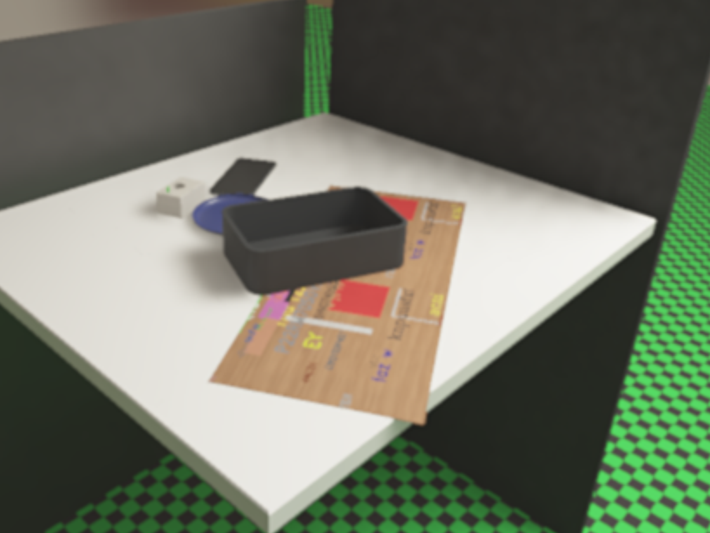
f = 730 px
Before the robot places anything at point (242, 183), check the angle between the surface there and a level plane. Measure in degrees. ~0°
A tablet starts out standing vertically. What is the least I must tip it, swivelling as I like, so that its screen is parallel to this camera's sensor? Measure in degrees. ~30°
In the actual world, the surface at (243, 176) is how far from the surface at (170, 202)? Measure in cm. ~17.8 cm
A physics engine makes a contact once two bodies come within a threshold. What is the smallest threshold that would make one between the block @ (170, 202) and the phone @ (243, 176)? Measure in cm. ~2.8 cm
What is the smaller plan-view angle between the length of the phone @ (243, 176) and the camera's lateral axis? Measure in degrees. ~79°
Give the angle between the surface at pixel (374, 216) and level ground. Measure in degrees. ~90°
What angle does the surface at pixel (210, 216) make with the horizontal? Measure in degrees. ~3°
